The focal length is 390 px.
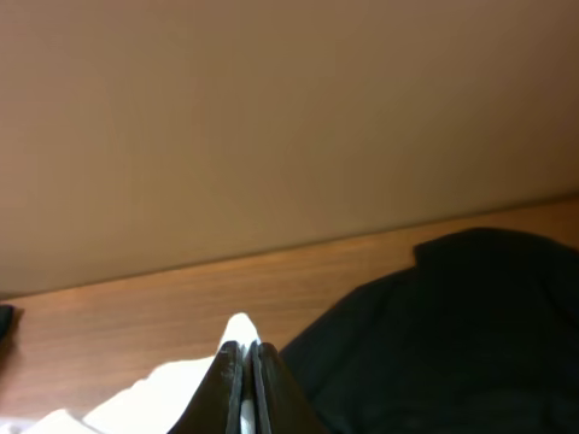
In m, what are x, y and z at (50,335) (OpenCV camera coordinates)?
(-0.381, 0.189, 0.588)

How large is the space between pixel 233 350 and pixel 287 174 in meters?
0.425

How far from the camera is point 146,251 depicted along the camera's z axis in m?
0.592

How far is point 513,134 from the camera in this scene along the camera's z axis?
0.490 meters

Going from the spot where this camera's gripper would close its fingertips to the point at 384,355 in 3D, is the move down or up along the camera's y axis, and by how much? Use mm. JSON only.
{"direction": "down", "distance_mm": 129}

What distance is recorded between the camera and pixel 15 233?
1.738ft

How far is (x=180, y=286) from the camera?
1.991 feet

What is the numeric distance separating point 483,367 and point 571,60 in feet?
1.092

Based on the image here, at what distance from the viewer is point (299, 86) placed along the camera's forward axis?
1.333 ft

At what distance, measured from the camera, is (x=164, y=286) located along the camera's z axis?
24.13 inches

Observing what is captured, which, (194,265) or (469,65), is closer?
(469,65)

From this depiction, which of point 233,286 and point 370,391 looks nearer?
point 370,391

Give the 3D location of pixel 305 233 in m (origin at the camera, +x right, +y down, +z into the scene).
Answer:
(0.023, 0.024, 0.595)

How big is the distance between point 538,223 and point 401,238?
18.3 centimetres

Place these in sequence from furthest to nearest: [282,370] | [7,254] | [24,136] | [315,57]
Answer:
[7,254] > [24,136] > [315,57] > [282,370]

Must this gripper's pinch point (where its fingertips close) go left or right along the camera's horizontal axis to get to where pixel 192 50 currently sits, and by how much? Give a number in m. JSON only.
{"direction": "left", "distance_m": 0.084}

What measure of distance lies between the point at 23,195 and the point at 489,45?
1.851 feet

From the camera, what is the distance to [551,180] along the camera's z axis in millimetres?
561

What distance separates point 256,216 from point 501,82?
329 mm

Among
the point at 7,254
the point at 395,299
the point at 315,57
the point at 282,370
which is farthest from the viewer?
the point at 7,254

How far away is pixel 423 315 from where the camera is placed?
19.51 inches

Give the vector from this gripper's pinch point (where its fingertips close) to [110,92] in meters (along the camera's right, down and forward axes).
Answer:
(-0.176, -0.164, 0.293)

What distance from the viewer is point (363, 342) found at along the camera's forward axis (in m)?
0.487

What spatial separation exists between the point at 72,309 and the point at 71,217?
18.8 cm

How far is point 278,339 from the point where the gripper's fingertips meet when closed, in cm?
44.5

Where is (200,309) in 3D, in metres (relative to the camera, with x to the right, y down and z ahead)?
(-0.133, 0.137, 0.573)
